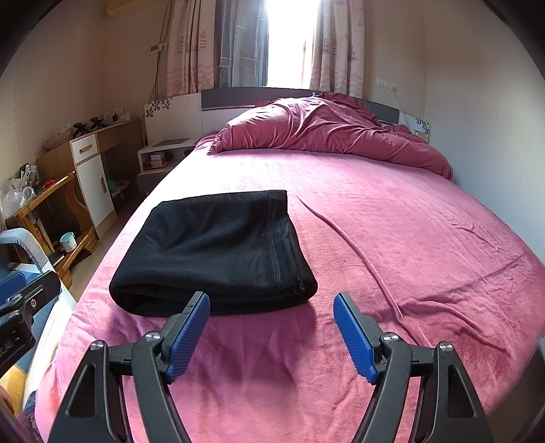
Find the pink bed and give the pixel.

(392, 218)

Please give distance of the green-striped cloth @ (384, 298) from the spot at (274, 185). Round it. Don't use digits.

No green-striped cloth visible.

